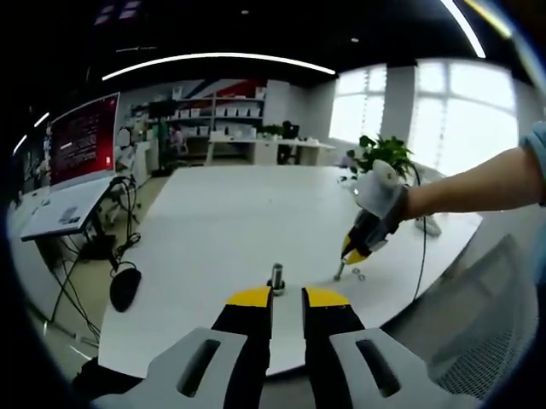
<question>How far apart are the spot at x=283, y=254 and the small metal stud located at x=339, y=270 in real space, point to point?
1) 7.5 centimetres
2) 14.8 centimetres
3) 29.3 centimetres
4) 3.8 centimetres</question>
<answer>2) 14.8 centimetres</answer>
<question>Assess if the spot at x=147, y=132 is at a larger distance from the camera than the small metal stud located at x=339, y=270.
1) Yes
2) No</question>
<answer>1) Yes</answer>
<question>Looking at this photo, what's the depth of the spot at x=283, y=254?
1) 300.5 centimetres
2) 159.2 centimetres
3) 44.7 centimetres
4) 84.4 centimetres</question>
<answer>3) 44.7 centimetres</answer>
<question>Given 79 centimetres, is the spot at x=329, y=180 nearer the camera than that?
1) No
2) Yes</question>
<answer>1) No</answer>
